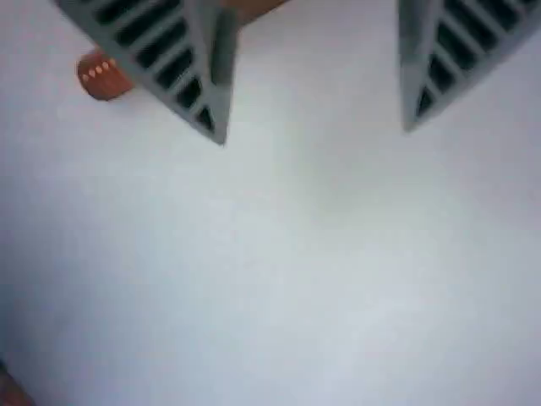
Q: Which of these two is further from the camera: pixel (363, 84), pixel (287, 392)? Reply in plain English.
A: From the camera's viewpoint, the farther of pixel (363, 84) and pixel (287, 392) is pixel (363, 84).
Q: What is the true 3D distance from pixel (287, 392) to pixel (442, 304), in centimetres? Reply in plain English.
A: The actual distance between pixel (287, 392) and pixel (442, 304) is close to 7.4 centimeters.
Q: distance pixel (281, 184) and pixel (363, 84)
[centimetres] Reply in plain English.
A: Pixel (281, 184) and pixel (363, 84) sit about 6.2 centimeters from each other.
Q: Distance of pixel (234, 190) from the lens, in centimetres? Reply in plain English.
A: By my estimate, pixel (234, 190) is 16.6 centimeters from the camera.
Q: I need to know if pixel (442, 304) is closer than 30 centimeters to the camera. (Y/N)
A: Y
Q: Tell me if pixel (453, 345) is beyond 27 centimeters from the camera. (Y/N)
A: N
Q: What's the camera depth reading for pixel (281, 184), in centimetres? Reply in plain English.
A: Measured from the camera, pixel (281, 184) is 16.7 centimeters away.
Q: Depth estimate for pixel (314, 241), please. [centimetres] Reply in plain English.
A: Pixel (314, 241) appears at a camera distance of 16.4 centimeters.
